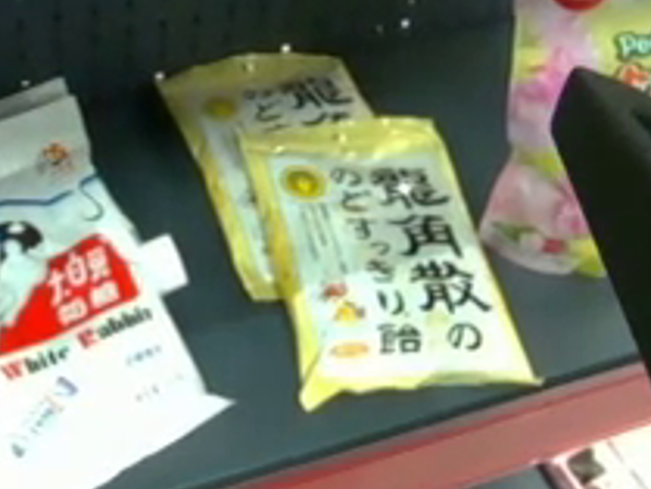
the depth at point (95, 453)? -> Estimated at 51.7 cm.
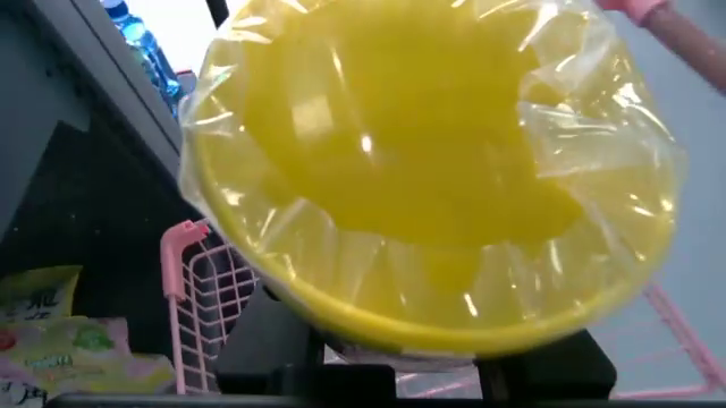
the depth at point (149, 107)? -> Estimated at 43.4 cm.
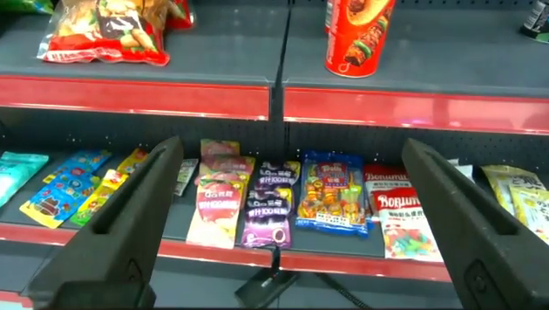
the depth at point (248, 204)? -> Estimated at 68.7 cm.
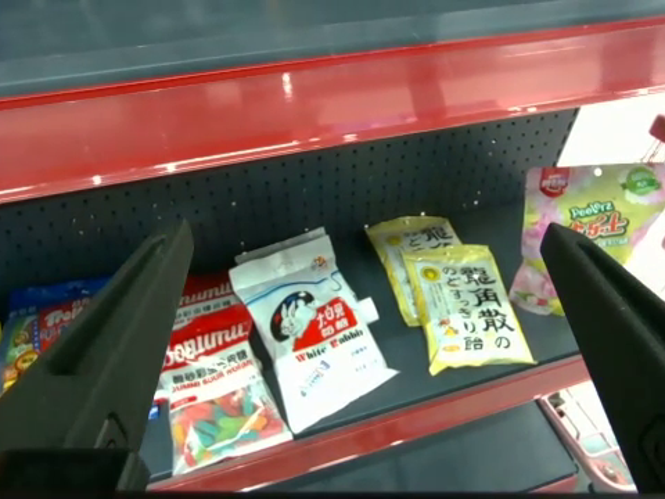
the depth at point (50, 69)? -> Estimated at 19.6 cm.
